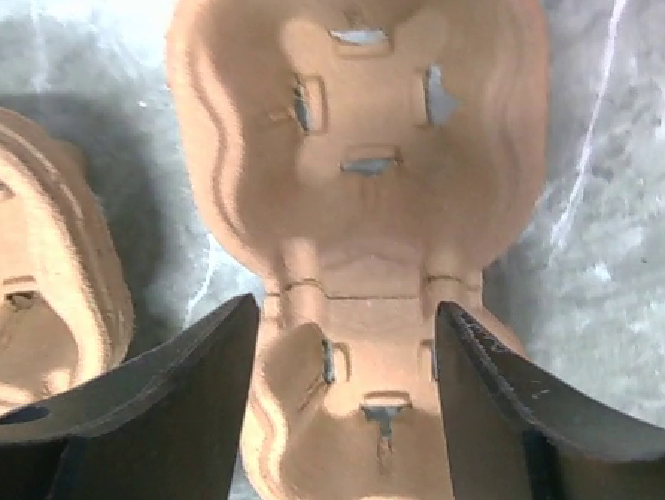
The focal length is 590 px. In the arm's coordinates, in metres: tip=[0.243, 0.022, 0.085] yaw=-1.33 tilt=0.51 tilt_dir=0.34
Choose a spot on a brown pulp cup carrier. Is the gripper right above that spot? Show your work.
Brown pulp cup carrier: at (318, 29)
Going straight down, the gripper lands at: (356, 255)
Error right in the image ≈ -0.017 m
Error up in the image ≈ 0.066 m
Image right, in the arm's axes = (cos(yaw), sin(yaw)) = (cos(-1.33), sin(-1.33)) = (0.238, -0.971)
Image up, in the arm's axes = (-sin(yaw), cos(yaw)) = (0.971, 0.238)
Move = error right * image right + error up * image up = -0.017 * (0.238, -0.971) + 0.066 * (0.971, 0.238) = (0.060, 0.032) m
Goal = tip + move = (0.243, 0.022) + (0.060, 0.032) = (0.303, 0.054) m
Distance to move = sqrt(0.060^2 + 0.032^2) = 0.068 m
Lined up (within 0.02 m)? 0.068 >= 0.02, so no
